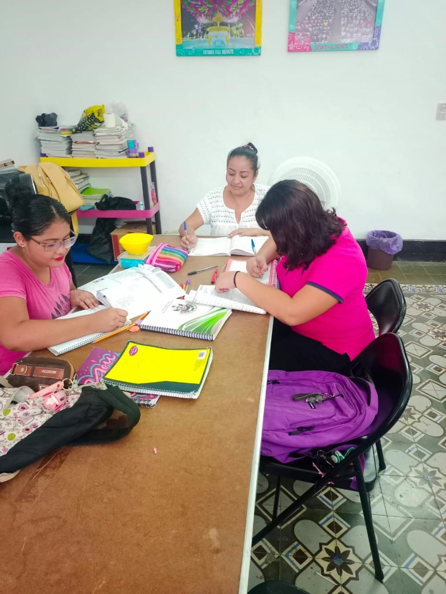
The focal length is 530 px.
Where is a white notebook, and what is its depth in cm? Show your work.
Position in the image: (135, 289)
Edge pixels: (80, 288), (180, 288)
Size in pixels = 180 - 80 = 100 px
Actual size ≈ 34.9 cm
Depth = focal length * actual size / size in pixels = 530 * 34.9 / 100 = 185.0 cm
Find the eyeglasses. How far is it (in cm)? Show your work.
Position in the image: (58, 243)
Edge pixels: (34, 242), (75, 241)
Size in pixels = sqrt((75 - 34)^2 + (242 - 241)^2) = 41 px
Actual size ≈ 13.0 cm
Depth = focal length * actual size / size in pixels = 530 * 13.0 / 41 = 168.0 cm
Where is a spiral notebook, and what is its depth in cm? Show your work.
Position in the image: (160, 370)
Edge pixels: (109, 370), (207, 370)
Size in pixels = 207 - 109 = 98 px
Actual size ≈ 26.6 cm
Depth = focal length * actual size / size in pixels = 530 * 26.6 / 98 = 143.9 cm
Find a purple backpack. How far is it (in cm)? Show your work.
Position in the image: (314, 411)
Edge pixels: (264, 424), (376, 395)
Size in pixels = sqrt((376 - 264)^2 + (424 - 395)^2) = 116 px
Actual size ≈ 33.2 cm
Depth = focal length * actual size / size in pixels = 530 * 33.2 / 116 = 151.7 cm
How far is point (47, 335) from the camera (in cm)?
154.3
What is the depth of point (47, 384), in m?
1.340
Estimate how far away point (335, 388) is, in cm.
160.2
